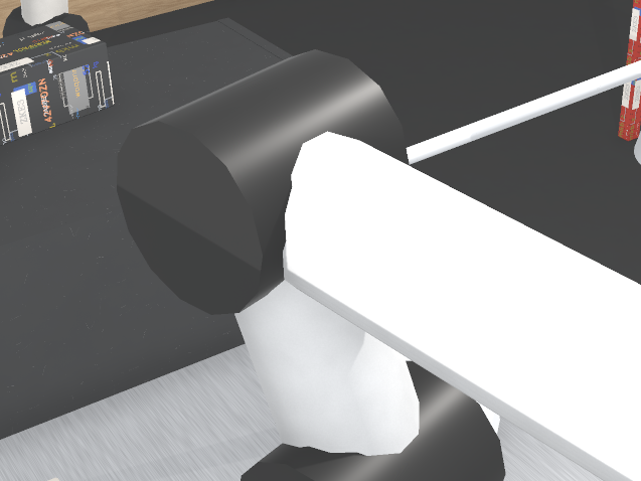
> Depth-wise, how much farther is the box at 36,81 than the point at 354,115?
437 millimeters
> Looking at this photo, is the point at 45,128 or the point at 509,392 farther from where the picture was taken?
the point at 45,128
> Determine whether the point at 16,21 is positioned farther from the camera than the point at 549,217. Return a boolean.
false
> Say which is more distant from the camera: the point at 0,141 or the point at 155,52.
the point at 155,52
